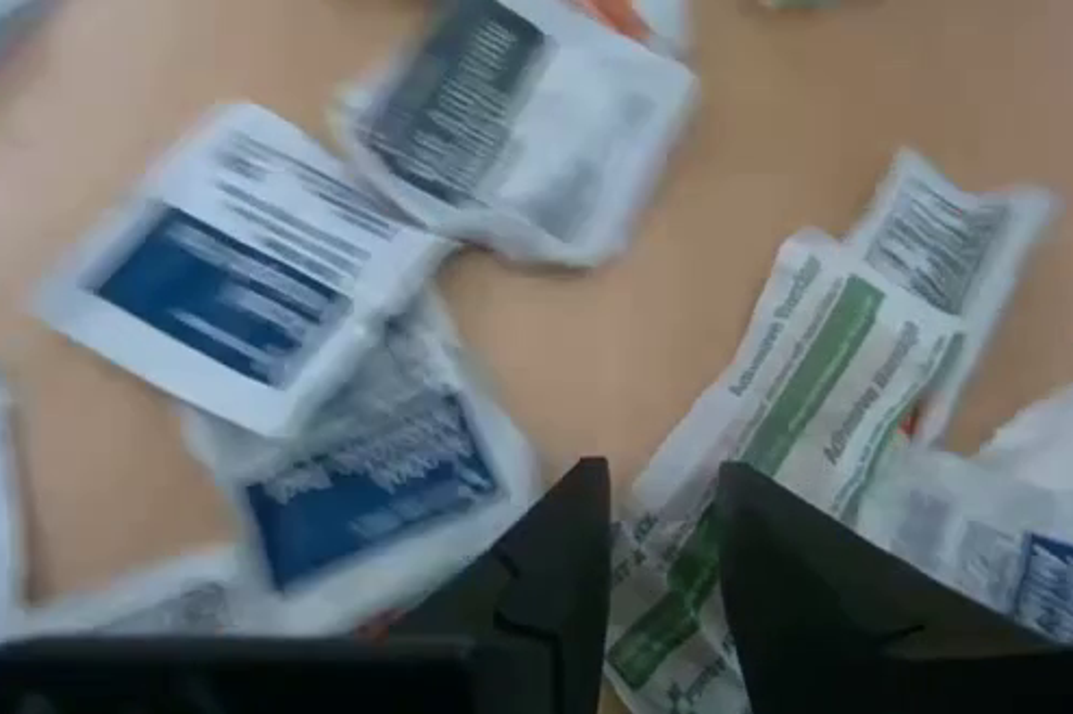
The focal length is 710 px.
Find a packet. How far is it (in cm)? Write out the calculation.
Location: (233, 285)
Edge pixels: (157, 385), (331, 157)
Size in pixels = √((331 − 157)² + (385 − 157)²) = 287 px
True size ≈ 4.7 cm
Distance from the camera = focal length × true size / size in pixels = 710 × 4.7 / 287 = 11.6 cm
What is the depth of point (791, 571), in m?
0.079
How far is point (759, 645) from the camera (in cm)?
9.1
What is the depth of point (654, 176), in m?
0.127
